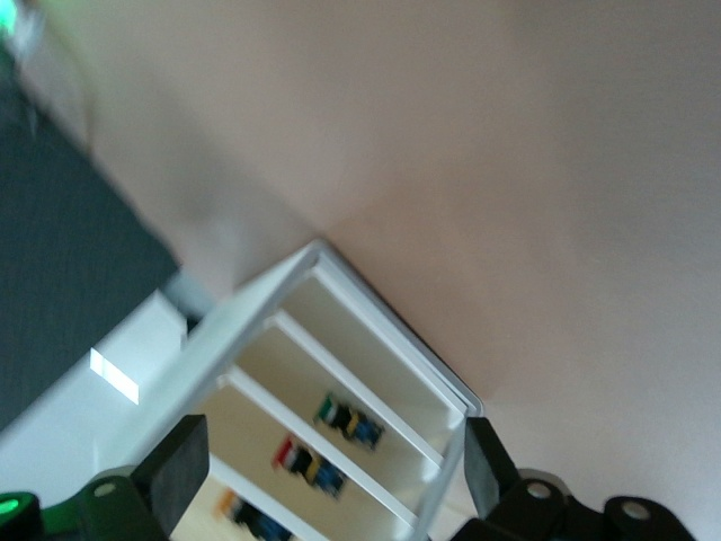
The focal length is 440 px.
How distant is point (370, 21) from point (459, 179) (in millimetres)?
111

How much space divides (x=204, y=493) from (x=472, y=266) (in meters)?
0.307

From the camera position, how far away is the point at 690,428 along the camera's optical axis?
34.5cm

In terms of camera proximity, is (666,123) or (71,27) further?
(71,27)

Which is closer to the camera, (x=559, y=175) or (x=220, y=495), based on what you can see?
(x=559, y=175)

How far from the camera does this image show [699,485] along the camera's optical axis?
0.393m

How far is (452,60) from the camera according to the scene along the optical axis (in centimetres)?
23.8

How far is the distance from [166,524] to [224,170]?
38.5 cm

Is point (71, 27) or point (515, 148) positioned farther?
point (71, 27)

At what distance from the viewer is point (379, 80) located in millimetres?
272

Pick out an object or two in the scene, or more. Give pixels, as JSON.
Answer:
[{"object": "drawer fronts", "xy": [338, 384]}]

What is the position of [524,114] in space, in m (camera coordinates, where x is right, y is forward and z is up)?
(0.088, 0.237, 0.088)

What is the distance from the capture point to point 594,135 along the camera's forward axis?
0.737 ft

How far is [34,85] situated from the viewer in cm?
56.3

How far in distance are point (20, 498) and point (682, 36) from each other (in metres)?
0.268

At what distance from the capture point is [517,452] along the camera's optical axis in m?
0.559

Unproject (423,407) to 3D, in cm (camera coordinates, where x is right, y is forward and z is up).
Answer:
(6.9, 51.1, -15.5)

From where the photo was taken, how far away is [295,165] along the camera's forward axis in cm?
38.1
